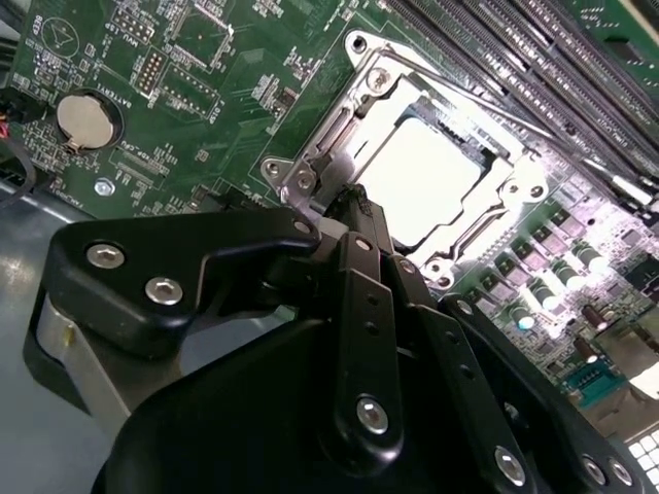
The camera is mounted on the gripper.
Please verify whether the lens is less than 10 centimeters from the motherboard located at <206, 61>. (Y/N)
N.

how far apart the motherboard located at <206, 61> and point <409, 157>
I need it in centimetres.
~8.3 centimeters.

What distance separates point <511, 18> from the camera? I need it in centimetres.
~13.7 centimeters.

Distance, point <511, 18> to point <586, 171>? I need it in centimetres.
~6.9 centimeters.

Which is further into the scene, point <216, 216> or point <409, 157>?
Point <409, 157>.

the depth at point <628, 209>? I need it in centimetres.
~16.5 centimeters.

